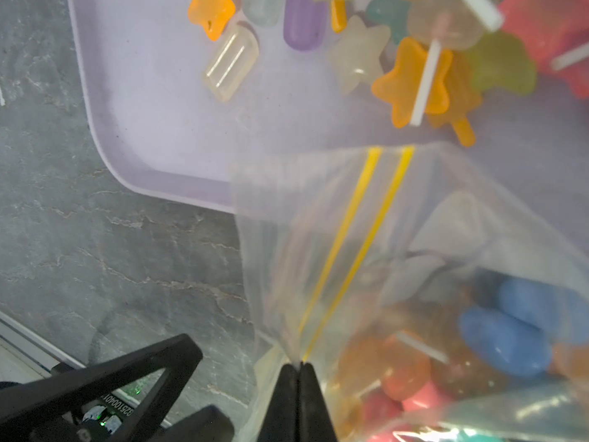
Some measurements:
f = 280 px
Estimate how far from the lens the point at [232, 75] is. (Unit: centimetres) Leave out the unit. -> 11.8
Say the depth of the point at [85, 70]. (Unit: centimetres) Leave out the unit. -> 14.6
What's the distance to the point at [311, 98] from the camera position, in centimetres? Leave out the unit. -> 10.7
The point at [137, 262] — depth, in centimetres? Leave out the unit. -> 18.5
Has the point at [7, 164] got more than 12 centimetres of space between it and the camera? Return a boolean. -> True
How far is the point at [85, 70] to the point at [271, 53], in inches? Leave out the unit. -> 4.2
